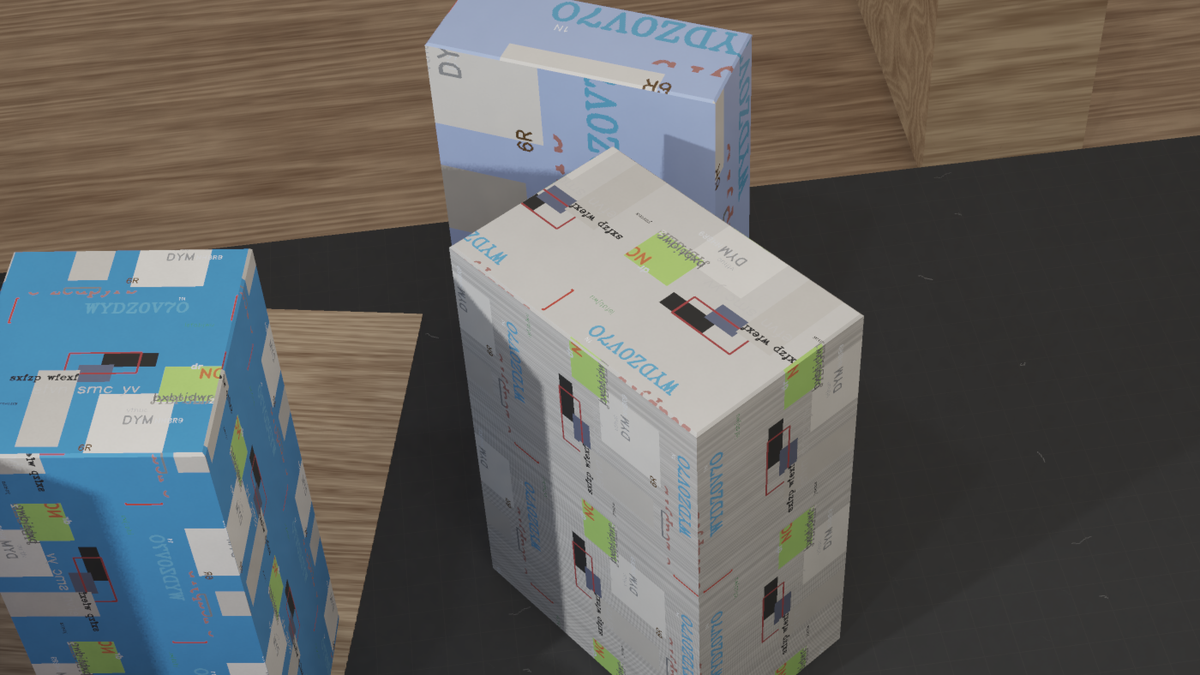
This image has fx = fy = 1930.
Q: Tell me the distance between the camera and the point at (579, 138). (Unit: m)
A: 0.635
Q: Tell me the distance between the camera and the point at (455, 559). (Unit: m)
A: 0.690
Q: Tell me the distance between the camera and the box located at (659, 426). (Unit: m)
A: 0.530
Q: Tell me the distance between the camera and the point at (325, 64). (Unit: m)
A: 1.980
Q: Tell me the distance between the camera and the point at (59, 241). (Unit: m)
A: 1.807
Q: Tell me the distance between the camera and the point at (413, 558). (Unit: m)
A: 0.691
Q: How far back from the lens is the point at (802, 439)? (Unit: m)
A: 0.561
